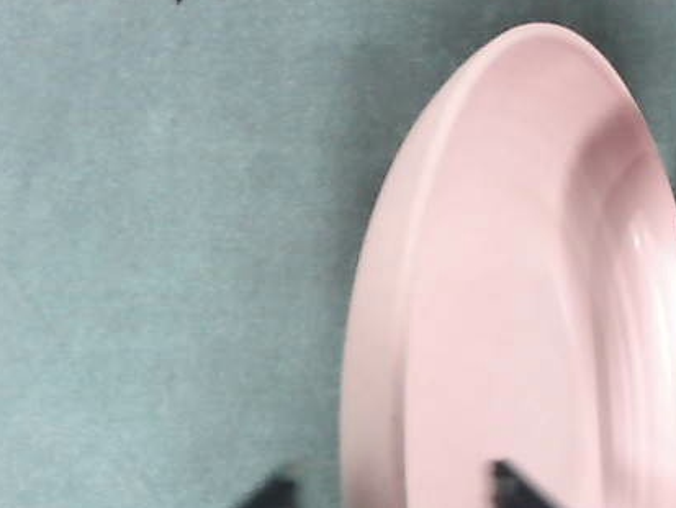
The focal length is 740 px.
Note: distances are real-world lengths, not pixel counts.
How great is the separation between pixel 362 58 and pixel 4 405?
0.677ft

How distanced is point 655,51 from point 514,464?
0.629 ft

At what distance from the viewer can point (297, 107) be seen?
1.057 feet

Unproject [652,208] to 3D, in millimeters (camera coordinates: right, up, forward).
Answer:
(106, 15, 247)

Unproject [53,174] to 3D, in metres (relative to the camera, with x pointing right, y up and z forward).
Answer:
(-0.120, 0.033, 0.330)

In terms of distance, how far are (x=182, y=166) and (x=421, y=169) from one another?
8.18 inches

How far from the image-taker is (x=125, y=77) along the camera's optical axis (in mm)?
335

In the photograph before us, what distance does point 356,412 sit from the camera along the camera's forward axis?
12.6 centimetres

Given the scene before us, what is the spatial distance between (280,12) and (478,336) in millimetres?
191

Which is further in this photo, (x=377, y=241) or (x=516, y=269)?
(x=516, y=269)

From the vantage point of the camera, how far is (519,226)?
0.727ft

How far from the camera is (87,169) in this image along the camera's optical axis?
328 mm

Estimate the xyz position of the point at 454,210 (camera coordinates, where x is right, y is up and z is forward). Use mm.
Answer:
(30, 11, 193)

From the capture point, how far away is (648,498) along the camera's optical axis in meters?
0.241

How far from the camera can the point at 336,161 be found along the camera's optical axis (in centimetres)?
31.5

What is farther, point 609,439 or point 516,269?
point 609,439

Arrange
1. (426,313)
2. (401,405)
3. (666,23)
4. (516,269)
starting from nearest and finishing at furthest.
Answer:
(401,405)
(426,313)
(516,269)
(666,23)

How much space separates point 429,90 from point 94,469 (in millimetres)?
207

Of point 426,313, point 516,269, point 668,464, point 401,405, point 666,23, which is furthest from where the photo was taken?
point 666,23

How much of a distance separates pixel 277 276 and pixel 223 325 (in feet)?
0.098

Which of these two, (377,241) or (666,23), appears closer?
(377,241)

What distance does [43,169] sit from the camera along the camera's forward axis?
33.1cm

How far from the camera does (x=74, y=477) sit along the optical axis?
302 mm
